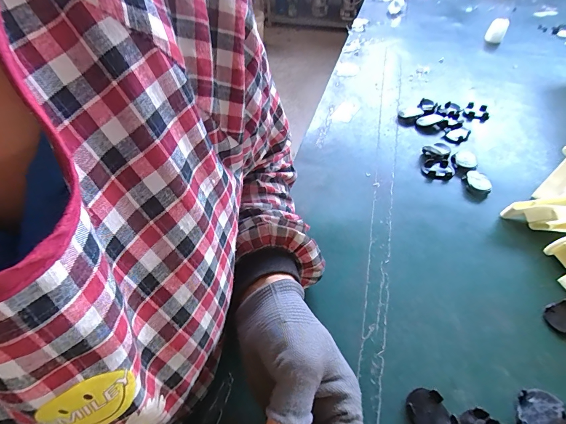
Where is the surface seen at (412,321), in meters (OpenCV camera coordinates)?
(0.127, 0.108, 0.318)

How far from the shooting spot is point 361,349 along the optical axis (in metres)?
0.297

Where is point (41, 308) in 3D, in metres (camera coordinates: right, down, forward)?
(-0.077, 0.031, 0.103)

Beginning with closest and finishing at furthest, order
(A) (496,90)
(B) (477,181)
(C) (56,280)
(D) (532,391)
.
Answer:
(C) (56,280), (D) (532,391), (B) (477,181), (A) (496,90)

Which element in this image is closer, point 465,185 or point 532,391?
point 532,391

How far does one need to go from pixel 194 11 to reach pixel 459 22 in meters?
1.002

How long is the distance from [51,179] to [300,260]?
0.199 m

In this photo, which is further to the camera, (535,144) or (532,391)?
(535,144)

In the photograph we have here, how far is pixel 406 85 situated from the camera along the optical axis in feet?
2.121

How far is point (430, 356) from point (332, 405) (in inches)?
5.37

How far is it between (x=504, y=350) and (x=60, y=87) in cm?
38.5

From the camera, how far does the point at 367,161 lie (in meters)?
0.485

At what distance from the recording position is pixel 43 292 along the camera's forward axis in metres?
0.101

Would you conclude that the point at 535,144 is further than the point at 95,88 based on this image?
Yes

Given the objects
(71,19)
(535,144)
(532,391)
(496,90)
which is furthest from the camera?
(496,90)

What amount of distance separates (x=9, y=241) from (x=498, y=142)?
0.606m

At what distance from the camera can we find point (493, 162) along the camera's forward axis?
489mm

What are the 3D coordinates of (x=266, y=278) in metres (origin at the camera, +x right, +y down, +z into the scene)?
(-0.013, 0.053, 0.256)

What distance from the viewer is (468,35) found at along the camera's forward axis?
0.847 metres

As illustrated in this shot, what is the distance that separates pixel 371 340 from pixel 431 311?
0.237ft

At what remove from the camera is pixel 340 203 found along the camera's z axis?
0.421m

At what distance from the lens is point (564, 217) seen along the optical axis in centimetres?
37.1

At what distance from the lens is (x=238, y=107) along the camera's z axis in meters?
0.208
